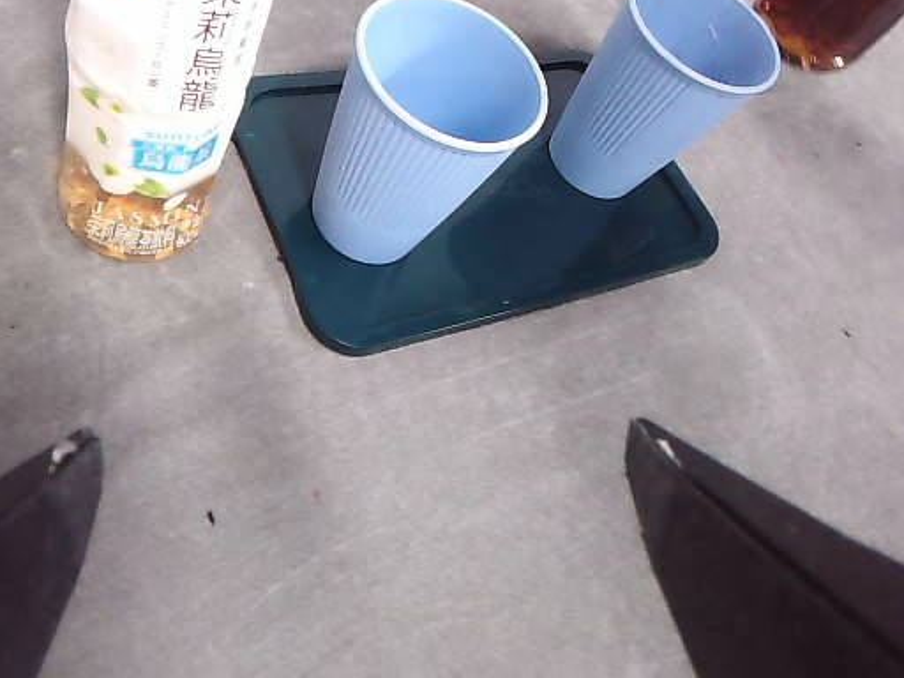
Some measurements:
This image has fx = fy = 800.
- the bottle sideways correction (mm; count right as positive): -62
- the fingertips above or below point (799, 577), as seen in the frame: above
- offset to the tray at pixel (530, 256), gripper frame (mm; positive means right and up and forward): +85, -77, +290
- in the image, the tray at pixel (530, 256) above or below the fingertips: above
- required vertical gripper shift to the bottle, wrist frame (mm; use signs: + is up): +45
